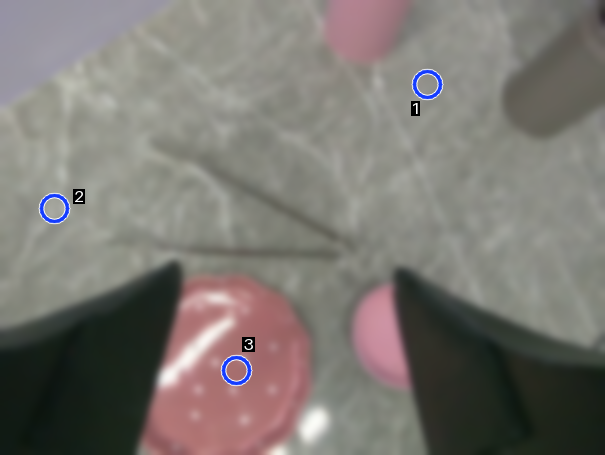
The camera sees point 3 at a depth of 39.6 cm.
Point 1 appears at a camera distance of 51.5 cm.
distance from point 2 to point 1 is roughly 50.4 cm
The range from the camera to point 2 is 42.5 cm.
